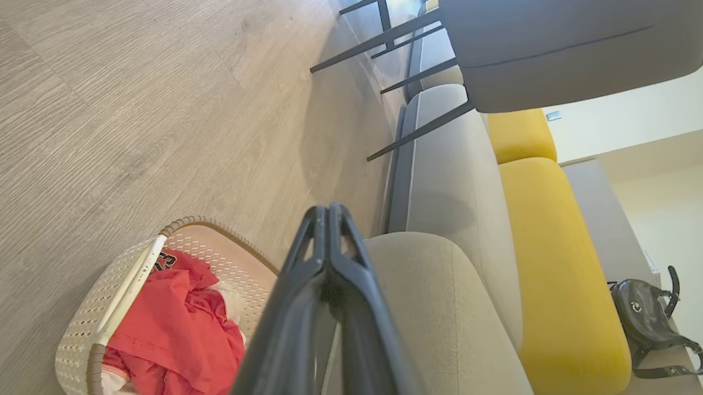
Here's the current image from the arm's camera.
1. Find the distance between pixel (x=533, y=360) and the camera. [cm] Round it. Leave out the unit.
138
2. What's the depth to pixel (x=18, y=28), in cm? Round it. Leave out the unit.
40
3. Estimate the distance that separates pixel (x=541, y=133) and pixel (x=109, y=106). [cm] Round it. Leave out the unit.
227
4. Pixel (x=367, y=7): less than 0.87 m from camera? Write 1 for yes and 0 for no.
0
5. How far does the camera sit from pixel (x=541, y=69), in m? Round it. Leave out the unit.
0.90
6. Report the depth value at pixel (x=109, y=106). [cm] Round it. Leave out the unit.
49
